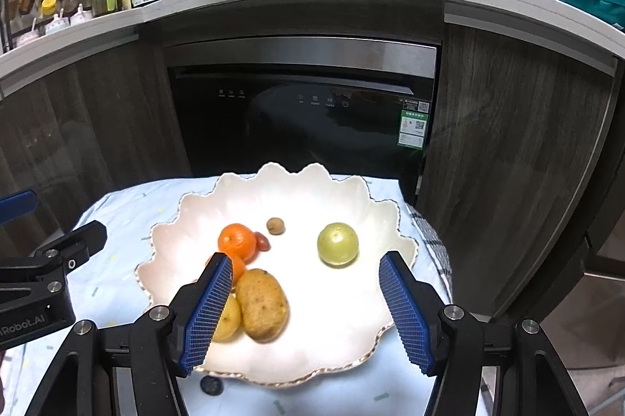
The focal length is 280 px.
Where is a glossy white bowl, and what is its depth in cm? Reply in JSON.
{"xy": [338, 320], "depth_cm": 25.6}
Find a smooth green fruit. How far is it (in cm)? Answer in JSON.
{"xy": [338, 245], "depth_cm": 29.8}
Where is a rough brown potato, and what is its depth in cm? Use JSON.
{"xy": [264, 306], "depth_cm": 24.3}
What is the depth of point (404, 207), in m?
0.383
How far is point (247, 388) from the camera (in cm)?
20.6
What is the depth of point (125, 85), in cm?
54.0
